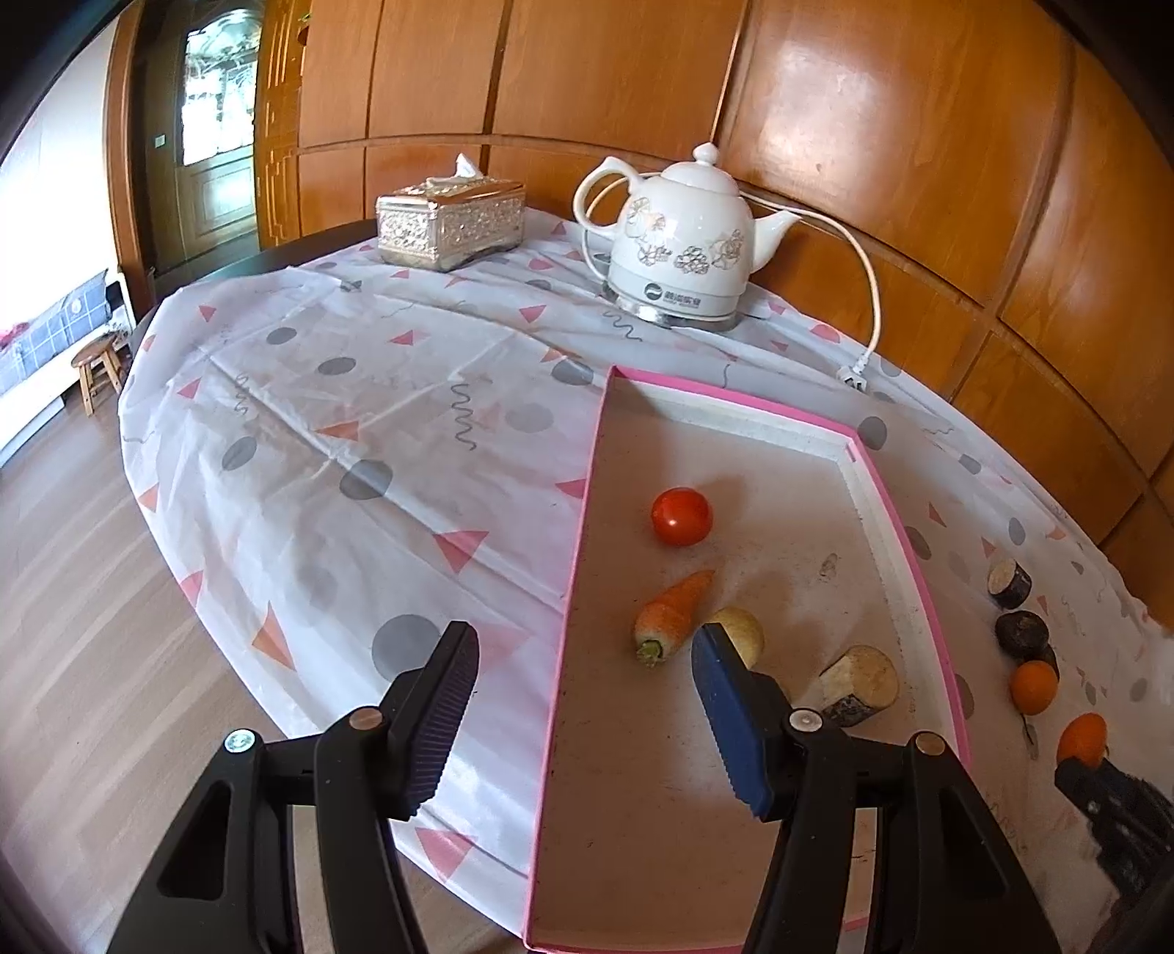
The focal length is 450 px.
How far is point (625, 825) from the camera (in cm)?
12.9
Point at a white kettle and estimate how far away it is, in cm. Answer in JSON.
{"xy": [687, 240], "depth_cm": 35.5}
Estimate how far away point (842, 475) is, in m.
0.29
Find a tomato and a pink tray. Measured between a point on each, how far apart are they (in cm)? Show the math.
Tomato: pixel (682, 518), depth ≈ 20.6 cm
Pink tray: pixel (650, 856), depth ≈ 12.2 cm
Gap across the image ≈ 11.9 cm
Depth gap = 20.6 - 12.2 = 8.4 cm
Distance = √(gap across the image² + depth gap²) = √(11.9² + 8.4²) = 14.6 cm
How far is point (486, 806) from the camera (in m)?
0.14
